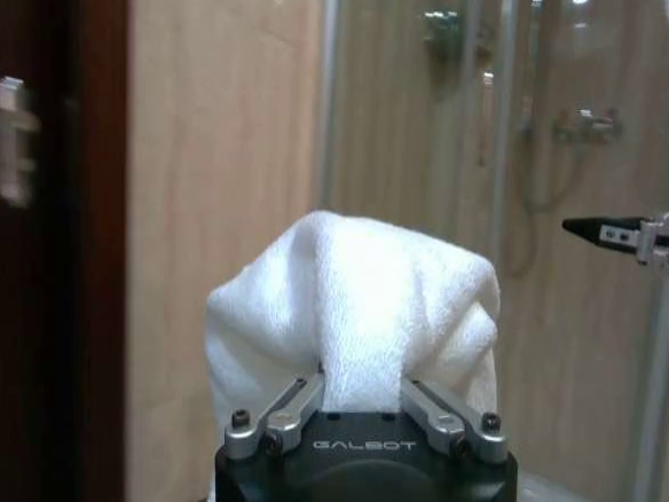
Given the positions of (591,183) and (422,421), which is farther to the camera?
(591,183)

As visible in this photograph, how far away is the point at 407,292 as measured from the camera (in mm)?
188

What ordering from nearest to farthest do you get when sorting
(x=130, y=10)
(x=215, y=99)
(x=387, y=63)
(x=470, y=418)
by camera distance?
(x=470, y=418) → (x=130, y=10) → (x=215, y=99) → (x=387, y=63)

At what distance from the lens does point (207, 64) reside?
0.712 metres

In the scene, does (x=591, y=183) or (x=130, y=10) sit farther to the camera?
(x=591, y=183)

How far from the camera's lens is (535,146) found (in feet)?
3.192

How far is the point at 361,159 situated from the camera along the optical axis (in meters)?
0.946

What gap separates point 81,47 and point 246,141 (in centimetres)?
32.0

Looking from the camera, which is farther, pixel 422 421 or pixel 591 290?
pixel 591 290

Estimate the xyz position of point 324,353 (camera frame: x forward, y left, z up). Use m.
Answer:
(0.175, 0.005, -0.036)

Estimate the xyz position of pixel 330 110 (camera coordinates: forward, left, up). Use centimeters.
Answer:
(96.8, 1.1, 27.4)

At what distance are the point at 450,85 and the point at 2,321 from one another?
2.869 ft

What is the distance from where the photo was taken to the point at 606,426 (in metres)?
1.030

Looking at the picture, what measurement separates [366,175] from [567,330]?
0.658 meters

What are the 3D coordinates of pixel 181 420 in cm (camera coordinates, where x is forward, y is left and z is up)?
(74.4, 30.6, -25.3)

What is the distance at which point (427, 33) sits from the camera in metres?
0.835

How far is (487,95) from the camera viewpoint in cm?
76.6

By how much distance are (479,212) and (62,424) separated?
32.79 inches

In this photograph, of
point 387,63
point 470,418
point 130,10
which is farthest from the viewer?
point 387,63

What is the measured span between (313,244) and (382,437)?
9.8 centimetres

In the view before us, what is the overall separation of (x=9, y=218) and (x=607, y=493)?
1.584m

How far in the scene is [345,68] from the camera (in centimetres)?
96.1

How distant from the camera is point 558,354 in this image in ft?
3.523
